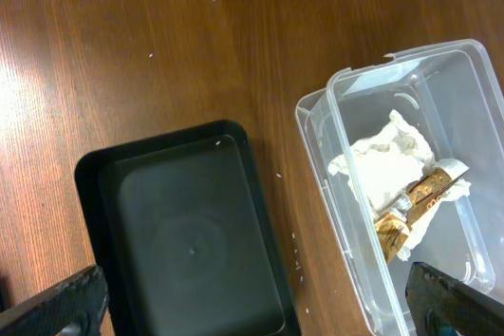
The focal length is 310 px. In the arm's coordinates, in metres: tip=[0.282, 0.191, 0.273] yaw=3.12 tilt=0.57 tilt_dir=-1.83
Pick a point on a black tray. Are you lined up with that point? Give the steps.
Black tray: at (181, 233)
Where the gripper would land: (224, 221)
Offset right in the picture: about -0.050 m
Offset up in the picture: about -0.015 m
Picture right, in the arm's axes = (cos(yaw), sin(yaw)) = (cos(3.12), sin(3.12)) = (-1.000, 0.022)
Picture up, in the arm's axes = (-sin(yaw), cos(yaw)) = (-0.022, -1.000)
Move = offset right * picture right + offset up * picture up = -0.050 * (-1.000, 0.022) + (-0.015) * (-0.022, -1.000) = (0.050, 0.014) m
Goal = tip + move = (0.282, 0.191) + (0.050, 0.014) = (0.332, 0.205) m
Length of the move = sqrt(0.050^2 + 0.014^2) = 0.052 m
Lined up (within 0.02 m)? 0.052 >= 0.02, so no
